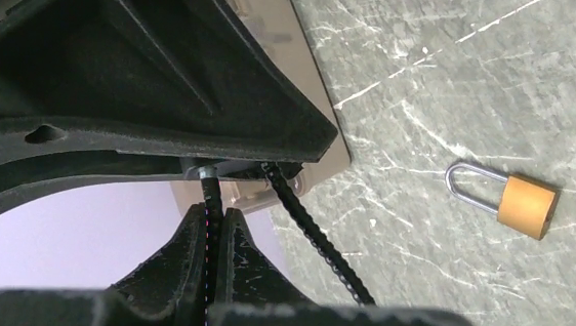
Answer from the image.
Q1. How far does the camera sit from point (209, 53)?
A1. About 126 mm.

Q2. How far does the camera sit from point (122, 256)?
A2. About 725 mm.

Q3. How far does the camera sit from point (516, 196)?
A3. About 477 mm.

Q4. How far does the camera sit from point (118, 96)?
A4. About 113 mm.

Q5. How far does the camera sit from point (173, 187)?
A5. About 674 mm.

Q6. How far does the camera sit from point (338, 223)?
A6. About 731 mm.

